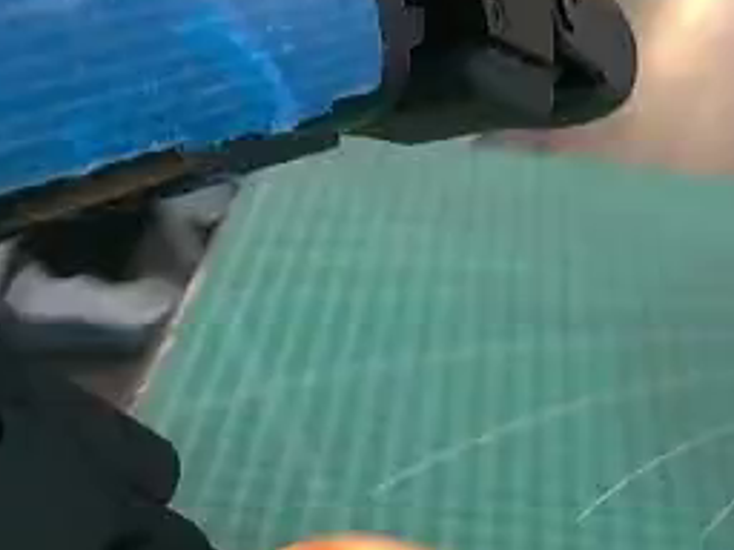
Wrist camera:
camera-to-point at (256,201) distance (meters): 0.449
the point at (606,345) depth estimate (meters): 0.386
the point at (368,428)–the point at (285,219) distance (meters): 0.127
farther one between the point at (368,428) and the point at (285,219): point at (285,219)
Euclidean the point at (577,359)–the point at (448,222) (meters): 0.096
the point at (448,222) depth (from camera) (meters): 0.449
